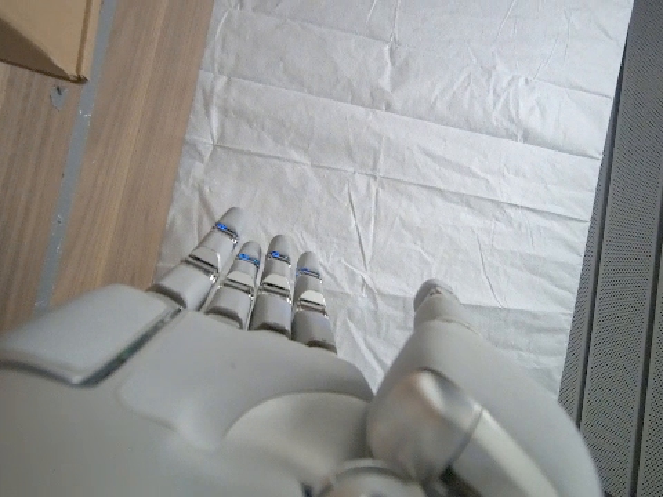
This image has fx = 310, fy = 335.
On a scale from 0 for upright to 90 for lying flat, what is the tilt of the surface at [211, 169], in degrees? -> About 1°
